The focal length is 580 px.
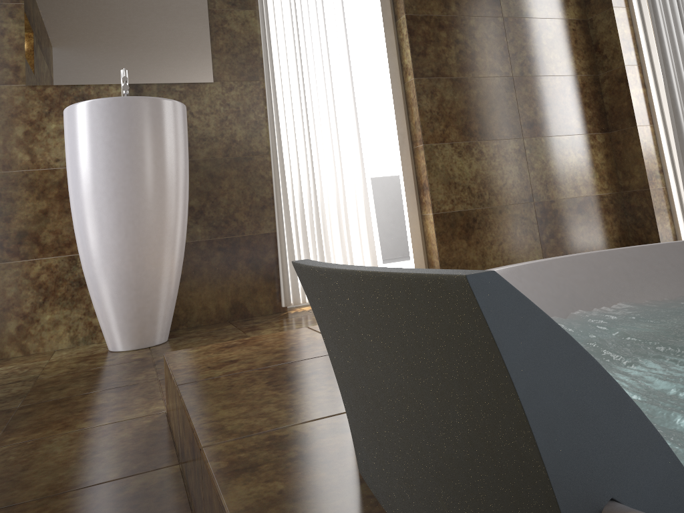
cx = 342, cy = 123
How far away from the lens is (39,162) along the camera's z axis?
7.74 ft

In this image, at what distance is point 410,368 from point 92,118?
6.42 feet

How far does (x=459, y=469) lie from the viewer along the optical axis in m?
0.35

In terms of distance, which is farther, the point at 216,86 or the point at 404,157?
the point at 404,157

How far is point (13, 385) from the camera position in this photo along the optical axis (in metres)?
1.71

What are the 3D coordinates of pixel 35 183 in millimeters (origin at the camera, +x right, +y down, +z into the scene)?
(-1241, 242, 2338)

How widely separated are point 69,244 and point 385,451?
7.27 ft

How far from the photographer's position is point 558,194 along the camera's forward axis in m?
3.24

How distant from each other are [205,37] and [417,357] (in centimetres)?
250

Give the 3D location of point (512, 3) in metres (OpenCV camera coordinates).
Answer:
(1.00, -0.71, 3.39)

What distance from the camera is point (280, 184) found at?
2681 mm

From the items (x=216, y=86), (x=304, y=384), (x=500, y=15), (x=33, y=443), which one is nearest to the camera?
(x=304, y=384)

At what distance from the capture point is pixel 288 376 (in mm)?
958

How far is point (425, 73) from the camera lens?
122 inches

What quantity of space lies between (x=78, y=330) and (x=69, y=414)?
3.46 feet

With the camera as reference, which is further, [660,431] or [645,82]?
[645,82]

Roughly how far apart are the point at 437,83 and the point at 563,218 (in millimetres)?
1043

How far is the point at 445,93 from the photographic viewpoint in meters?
3.11

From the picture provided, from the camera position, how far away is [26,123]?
237cm

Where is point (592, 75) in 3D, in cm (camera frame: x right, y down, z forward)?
(152, -29, 350)

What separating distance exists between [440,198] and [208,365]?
201 centimetres

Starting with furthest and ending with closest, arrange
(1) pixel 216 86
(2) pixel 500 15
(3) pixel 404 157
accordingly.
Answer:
(2) pixel 500 15 > (3) pixel 404 157 > (1) pixel 216 86

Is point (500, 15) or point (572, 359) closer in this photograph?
point (572, 359)
